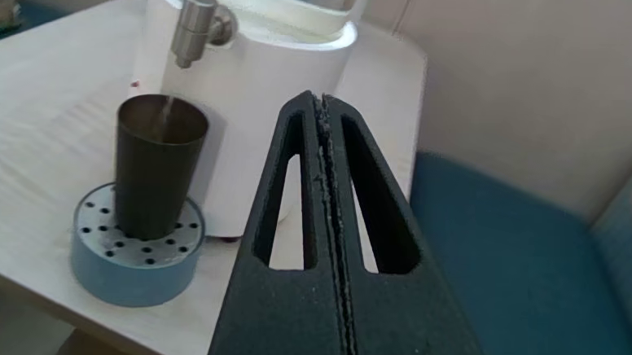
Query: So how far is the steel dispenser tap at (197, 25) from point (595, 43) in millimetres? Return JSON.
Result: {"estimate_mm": 1237}
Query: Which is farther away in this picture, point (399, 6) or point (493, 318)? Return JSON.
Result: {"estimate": "point (399, 6)"}
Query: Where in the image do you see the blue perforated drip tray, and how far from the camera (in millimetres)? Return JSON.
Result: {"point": [136, 259], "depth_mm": 445}
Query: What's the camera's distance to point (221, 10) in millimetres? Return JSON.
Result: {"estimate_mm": 406}
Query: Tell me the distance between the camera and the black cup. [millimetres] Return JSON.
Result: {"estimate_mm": 419}
